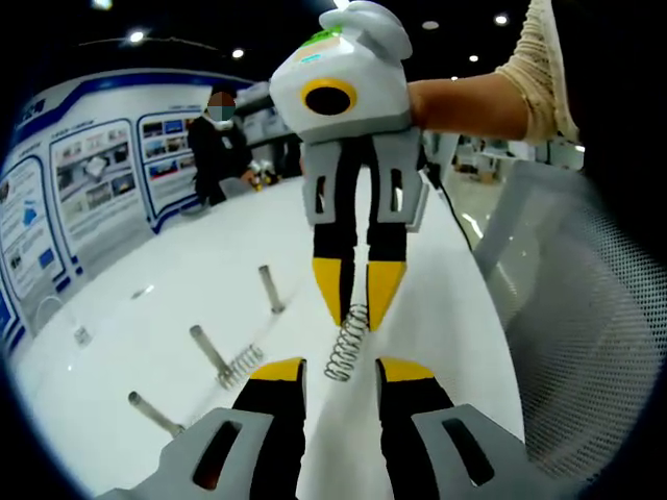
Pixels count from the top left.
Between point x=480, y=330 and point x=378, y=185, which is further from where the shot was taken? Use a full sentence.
Measured from the camera, the farther of point x=378, y=185 and point x=480, y=330 is point x=480, y=330.
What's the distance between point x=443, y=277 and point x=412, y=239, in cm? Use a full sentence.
Point x=412, y=239 lies at a distance from point x=443, y=277 of about 12.6 cm.
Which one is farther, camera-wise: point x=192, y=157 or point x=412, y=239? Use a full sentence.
Given point x=192, y=157 and point x=412, y=239, the farther one from the lens is point x=192, y=157.
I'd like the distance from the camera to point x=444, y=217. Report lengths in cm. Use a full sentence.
The distance between the camera and point x=444, y=217 comes out to 44.4 cm.
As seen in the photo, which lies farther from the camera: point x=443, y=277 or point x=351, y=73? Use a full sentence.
In terms of distance to the camera, between point x=443, y=277 and point x=351, y=73 the larger belongs to point x=443, y=277.
